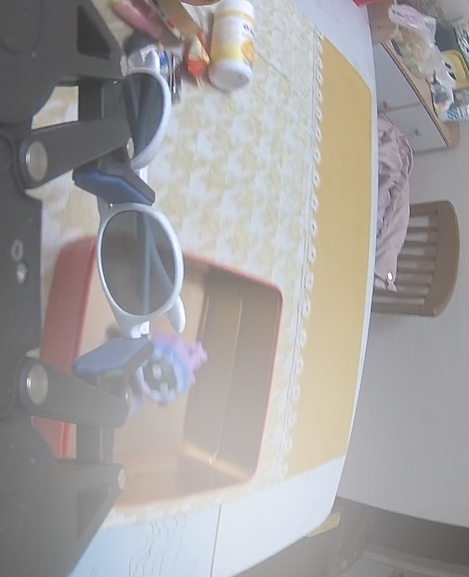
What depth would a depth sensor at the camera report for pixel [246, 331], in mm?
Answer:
About 358 millimetres from the camera.
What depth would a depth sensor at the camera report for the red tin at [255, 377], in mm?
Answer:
Approximately 339 millimetres.
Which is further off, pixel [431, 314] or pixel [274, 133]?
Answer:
It would be pixel [431, 314].
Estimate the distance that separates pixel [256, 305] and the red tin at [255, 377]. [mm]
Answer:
About 67 millimetres apart.
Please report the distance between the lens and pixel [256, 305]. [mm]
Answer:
Maybe 355 millimetres.
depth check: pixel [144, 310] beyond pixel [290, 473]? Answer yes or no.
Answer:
No
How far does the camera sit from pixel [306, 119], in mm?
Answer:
Somewhere near 475 millimetres.
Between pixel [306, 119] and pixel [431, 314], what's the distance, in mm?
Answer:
Close to 697 millimetres.
